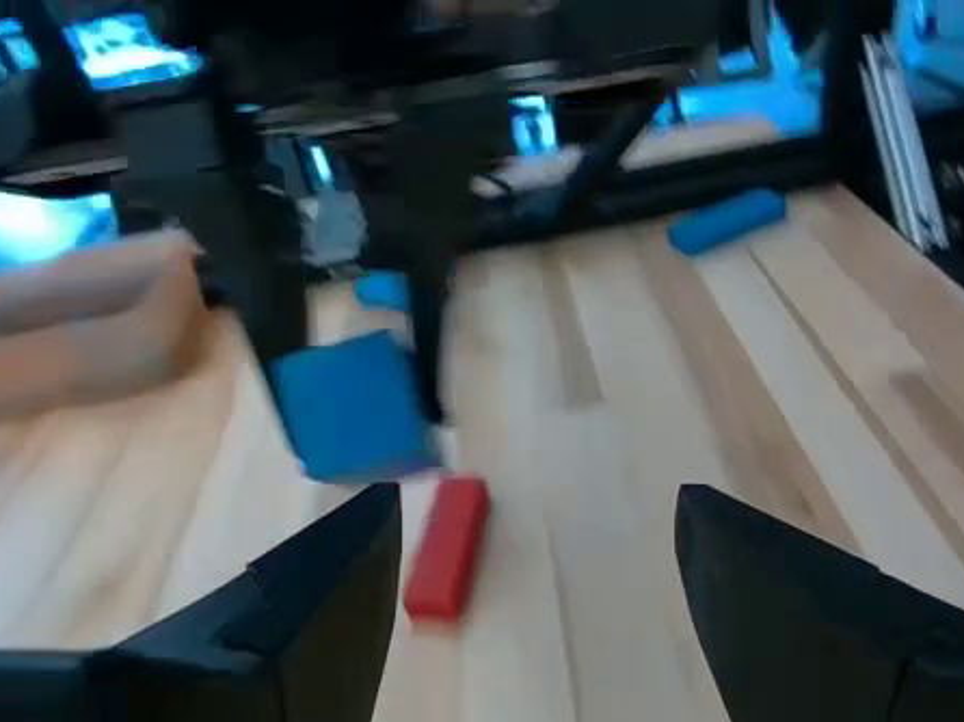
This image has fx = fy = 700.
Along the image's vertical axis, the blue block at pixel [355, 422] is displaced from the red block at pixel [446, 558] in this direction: up.
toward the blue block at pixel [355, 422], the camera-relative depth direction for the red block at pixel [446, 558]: closer
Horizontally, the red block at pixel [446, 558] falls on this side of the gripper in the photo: left
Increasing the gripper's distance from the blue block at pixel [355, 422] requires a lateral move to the right.
